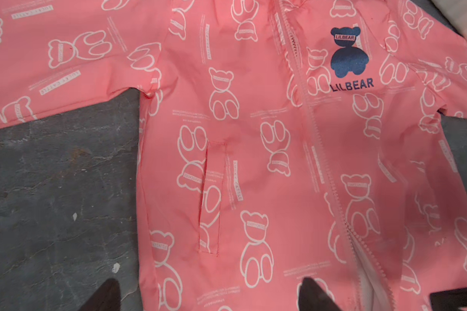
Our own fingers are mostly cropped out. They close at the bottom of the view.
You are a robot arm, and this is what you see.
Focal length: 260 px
### Shift needed to aim at the navy bear logo, excluding any forward motion?
19.3 cm right, 3.6 cm up

### Shift needed to aim at the coral-pink jacket, excluding any forward motion?
11.4 cm right, 1.5 cm up

### Left or right: where is the zipper at 357,243 relative to the jaws?
Right

